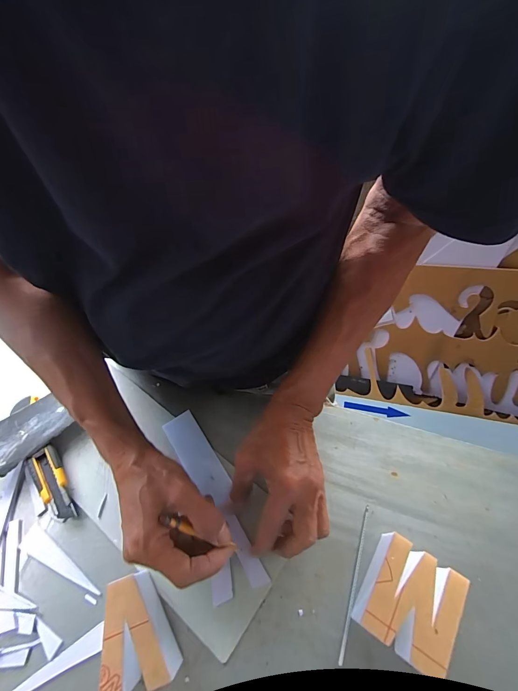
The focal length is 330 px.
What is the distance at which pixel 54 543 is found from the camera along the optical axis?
1.153 feet

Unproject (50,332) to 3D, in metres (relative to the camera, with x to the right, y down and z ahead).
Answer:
(-0.196, -0.013, 0.309)

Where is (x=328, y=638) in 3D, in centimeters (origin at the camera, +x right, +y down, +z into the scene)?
(6.5, 27.4, 30.7)

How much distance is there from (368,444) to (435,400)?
914 millimetres

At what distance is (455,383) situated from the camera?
44.82 inches

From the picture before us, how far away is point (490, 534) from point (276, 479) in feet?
0.822

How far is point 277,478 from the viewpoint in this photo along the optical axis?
0.307 metres

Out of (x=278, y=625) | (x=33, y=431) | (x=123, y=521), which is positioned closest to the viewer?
(x=123, y=521)

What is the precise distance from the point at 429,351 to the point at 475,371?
0.163m

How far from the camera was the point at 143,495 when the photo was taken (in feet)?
0.914

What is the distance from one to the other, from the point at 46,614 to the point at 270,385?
1.065ft

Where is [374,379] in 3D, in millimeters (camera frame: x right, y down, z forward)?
(417, 122, 1182)

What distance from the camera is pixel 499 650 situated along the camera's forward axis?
30.4 centimetres

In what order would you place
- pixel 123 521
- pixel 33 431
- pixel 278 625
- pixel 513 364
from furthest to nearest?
pixel 513 364 → pixel 33 431 → pixel 278 625 → pixel 123 521

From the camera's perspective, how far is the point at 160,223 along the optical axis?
217 mm

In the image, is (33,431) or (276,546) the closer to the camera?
(276,546)

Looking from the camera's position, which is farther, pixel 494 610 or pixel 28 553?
pixel 28 553

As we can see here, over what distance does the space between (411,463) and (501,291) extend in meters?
0.793

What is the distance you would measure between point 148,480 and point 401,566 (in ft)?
0.800

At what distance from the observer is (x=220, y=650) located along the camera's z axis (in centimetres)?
30.4

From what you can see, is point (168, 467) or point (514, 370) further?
point (514, 370)

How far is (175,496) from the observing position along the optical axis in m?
0.281

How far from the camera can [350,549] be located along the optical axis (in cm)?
34.6
